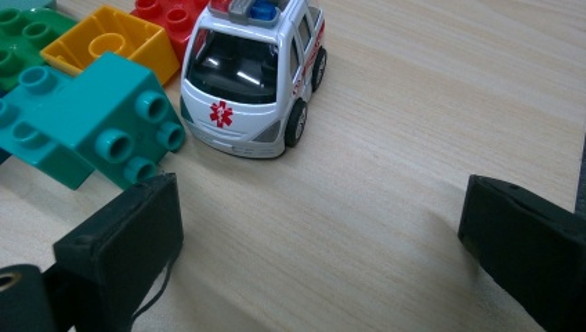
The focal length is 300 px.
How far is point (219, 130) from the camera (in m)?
0.100
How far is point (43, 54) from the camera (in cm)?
10.6
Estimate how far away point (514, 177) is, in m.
0.107
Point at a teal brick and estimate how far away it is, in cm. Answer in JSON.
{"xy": [89, 116], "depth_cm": 8.3}
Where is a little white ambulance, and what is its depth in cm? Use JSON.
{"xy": [252, 76], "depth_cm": 9.4}
